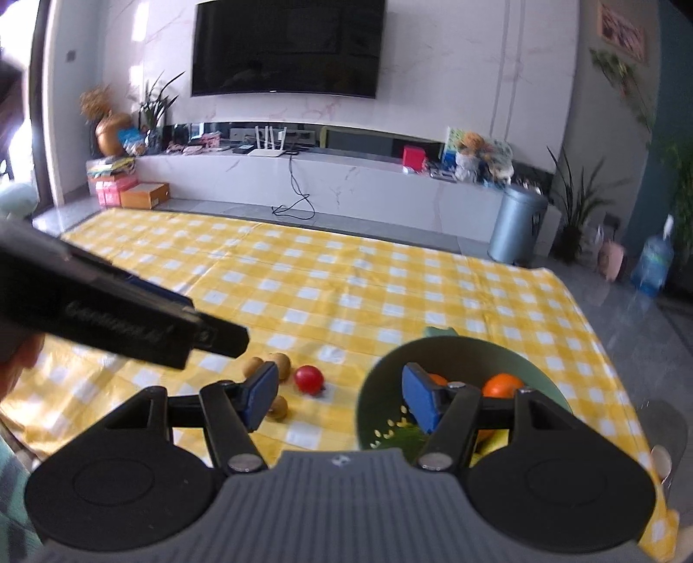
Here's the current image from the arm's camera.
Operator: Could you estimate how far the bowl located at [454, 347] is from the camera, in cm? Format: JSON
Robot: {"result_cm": 29}
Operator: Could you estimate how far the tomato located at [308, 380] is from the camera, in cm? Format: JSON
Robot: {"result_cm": 32}
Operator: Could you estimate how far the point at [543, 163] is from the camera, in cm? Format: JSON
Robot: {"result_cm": 163}
